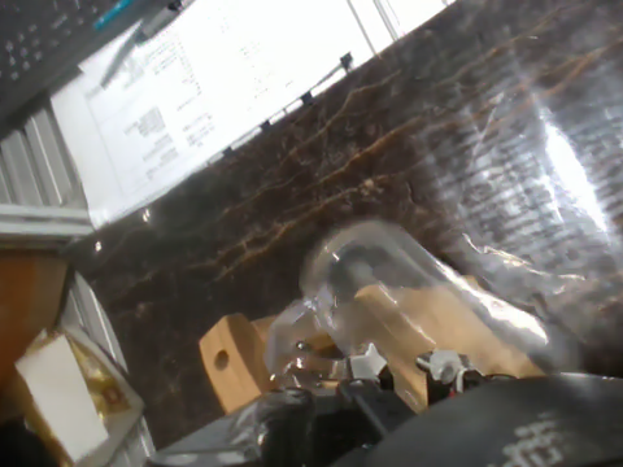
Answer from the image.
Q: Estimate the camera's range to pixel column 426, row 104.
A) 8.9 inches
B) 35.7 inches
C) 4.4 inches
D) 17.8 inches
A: D)
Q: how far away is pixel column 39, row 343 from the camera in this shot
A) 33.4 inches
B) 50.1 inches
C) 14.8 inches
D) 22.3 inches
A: D)
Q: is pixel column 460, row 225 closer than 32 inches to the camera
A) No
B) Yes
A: B)
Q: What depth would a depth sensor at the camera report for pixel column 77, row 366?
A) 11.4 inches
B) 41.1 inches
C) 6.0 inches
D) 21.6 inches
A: D)
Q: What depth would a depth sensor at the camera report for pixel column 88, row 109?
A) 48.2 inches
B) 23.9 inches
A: B)
